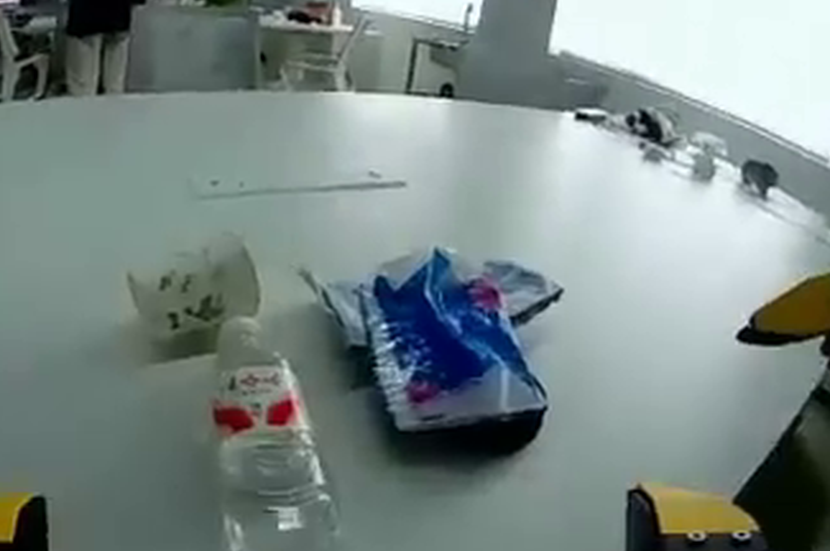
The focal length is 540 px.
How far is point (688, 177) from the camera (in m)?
1.185
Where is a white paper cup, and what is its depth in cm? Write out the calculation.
Pixel: (203, 286)
Endpoints: (138, 308), (255, 270)
Size in pixels = √((255 - 138)² + (308 - 270)²) = 123 px
True size ≈ 8.7 cm
Distance from the camera = focal length · true size / size in pixels = 540 · 8.7 / 123 = 38.2 cm
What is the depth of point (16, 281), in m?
0.416
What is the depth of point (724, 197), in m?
1.070
